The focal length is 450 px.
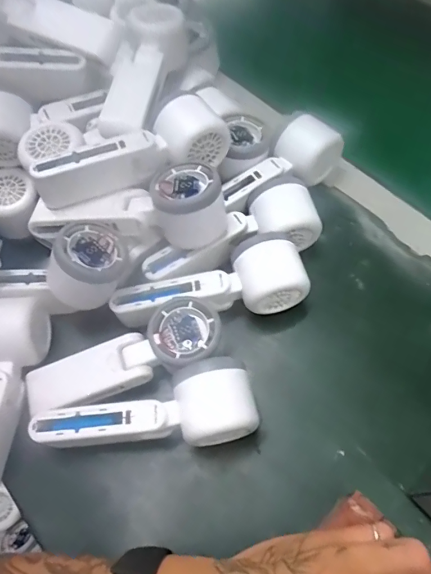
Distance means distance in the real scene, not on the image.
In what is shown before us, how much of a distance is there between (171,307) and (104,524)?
17.3 centimetres

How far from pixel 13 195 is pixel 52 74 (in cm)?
11.4

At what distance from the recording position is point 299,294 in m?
0.387

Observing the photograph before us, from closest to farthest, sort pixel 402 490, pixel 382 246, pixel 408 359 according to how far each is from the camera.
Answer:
pixel 402 490
pixel 408 359
pixel 382 246

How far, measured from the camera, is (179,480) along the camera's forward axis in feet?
1.141

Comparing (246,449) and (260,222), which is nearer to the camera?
(246,449)

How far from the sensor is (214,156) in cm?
40.3

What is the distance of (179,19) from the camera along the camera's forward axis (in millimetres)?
442

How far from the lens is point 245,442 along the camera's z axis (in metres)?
0.358

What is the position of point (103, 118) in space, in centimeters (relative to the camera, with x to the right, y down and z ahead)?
(-9.9, -14.9, 39.3)

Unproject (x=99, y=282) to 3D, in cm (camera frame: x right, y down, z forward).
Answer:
(-9.5, -0.3, 36.8)

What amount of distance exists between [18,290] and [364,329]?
1.000 feet

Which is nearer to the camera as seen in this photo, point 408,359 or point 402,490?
point 402,490

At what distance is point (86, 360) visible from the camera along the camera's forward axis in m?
0.366

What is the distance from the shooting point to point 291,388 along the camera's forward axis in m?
0.378

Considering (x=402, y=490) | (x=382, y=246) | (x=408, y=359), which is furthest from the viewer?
(x=382, y=246)

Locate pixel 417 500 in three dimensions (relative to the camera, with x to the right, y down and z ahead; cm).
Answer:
(14.9, 15.7, 32.8)

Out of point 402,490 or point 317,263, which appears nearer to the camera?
point 402,490

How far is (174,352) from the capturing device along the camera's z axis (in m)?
0.346

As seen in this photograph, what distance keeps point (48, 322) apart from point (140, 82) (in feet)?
0.765

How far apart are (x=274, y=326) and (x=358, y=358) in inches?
3.05

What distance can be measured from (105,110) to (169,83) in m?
0.080

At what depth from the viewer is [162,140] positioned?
0.384 m
